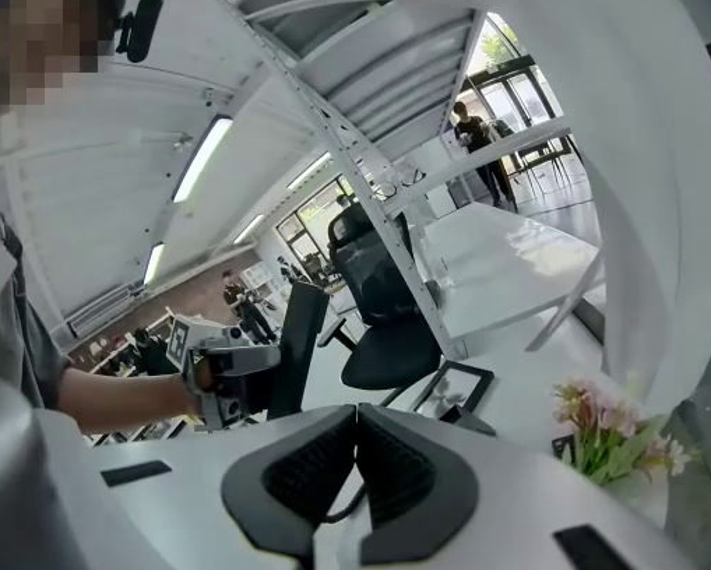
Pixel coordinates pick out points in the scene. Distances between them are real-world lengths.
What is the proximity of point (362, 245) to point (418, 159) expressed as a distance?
9.604 ft

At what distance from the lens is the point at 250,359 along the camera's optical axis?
20.6 cm

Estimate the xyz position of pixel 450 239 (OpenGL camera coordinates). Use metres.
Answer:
(0.584, 0.289, -1.232)

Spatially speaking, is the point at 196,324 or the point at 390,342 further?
the point at 390,342

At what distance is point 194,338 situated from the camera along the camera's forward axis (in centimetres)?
22.8

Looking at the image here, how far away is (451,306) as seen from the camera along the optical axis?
0.667m

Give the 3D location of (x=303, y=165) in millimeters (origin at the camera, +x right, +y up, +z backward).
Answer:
(-794, 1838, -3018)

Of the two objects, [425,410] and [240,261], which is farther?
[240,261]

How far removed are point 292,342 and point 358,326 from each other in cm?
199.1

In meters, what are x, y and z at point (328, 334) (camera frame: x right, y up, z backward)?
(-0.133, -0.245, -1.023)

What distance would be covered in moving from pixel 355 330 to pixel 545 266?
1804mm

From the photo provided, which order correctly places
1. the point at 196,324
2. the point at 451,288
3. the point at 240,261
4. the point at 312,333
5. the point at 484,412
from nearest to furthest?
1. the point at 312,333
2. the point at 196,324
3. the point at 484,412
4. the point at 451,288
5. the point at 240,261

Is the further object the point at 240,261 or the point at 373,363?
the point at 240,261

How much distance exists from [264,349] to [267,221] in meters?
4.251

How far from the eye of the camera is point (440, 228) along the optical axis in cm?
157.5

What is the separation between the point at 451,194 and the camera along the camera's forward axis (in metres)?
3.264

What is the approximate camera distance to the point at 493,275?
2.189 ft

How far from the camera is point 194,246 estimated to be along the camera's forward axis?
121.84 inches

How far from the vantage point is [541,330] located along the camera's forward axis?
17.27 inches

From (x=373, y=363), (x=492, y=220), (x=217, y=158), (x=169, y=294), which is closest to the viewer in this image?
(x=373, y=363)

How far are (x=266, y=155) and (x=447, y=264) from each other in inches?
101.30

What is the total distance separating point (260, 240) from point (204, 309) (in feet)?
5.563

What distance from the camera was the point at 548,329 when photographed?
42.6 cm
